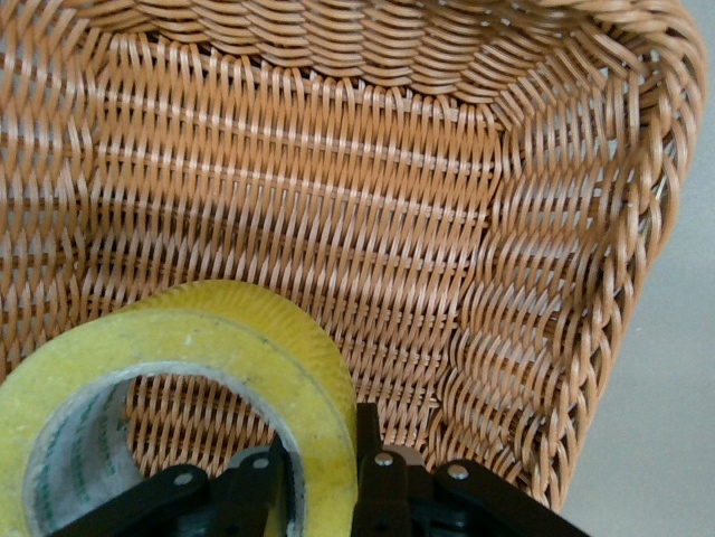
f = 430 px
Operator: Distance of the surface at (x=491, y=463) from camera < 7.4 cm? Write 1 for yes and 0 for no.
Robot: 0
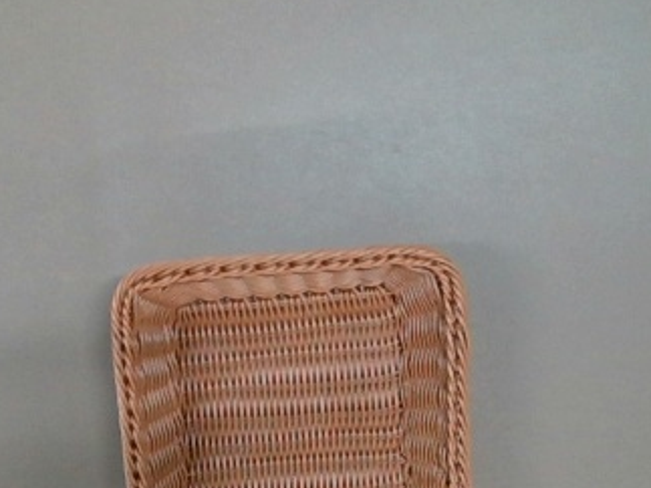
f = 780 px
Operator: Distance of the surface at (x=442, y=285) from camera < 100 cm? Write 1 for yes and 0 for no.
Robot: 1
